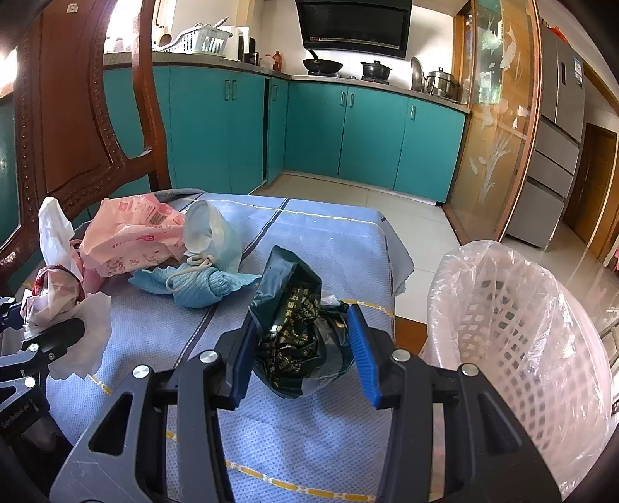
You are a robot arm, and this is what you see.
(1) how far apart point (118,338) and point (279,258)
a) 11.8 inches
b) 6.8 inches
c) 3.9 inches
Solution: b
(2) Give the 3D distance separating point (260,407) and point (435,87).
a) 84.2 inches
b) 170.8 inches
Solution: a
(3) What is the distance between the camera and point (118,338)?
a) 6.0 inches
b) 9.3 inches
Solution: a
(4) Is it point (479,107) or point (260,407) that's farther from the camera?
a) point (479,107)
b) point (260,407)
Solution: a
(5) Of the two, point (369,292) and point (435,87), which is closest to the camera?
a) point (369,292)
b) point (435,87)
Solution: a
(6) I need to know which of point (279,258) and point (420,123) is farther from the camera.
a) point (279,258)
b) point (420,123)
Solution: b
